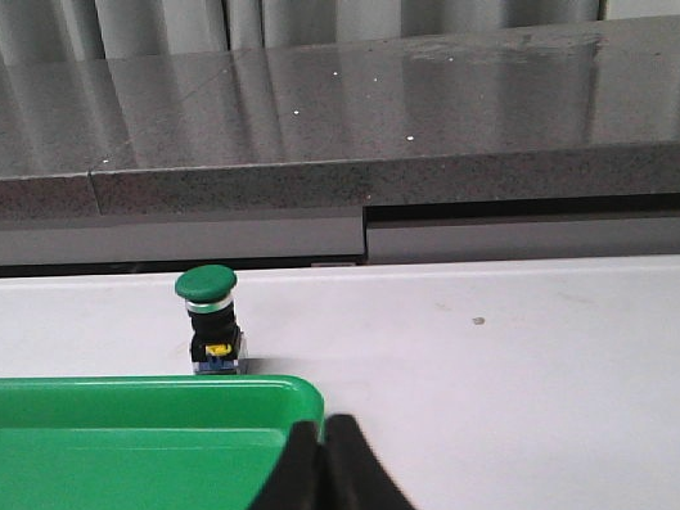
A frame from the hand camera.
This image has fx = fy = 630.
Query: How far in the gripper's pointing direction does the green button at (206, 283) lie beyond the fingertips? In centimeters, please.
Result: Roughly 26.8 centimeters.
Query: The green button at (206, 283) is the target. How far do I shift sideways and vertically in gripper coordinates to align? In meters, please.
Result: Left 0.073 meters and down 0.060 meters.
